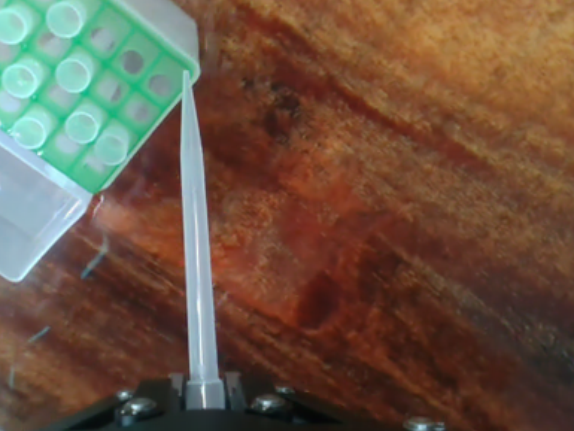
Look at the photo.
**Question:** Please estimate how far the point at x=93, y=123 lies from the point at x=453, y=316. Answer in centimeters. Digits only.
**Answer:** 34

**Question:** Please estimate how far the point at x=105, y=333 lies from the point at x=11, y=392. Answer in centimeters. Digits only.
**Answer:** 10

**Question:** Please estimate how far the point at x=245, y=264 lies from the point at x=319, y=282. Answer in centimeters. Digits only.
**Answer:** 6

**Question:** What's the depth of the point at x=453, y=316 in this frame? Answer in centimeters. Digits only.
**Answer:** 53

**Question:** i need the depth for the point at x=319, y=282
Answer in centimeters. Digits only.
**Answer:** 51

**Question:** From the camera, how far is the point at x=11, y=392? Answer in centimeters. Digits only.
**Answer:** 53

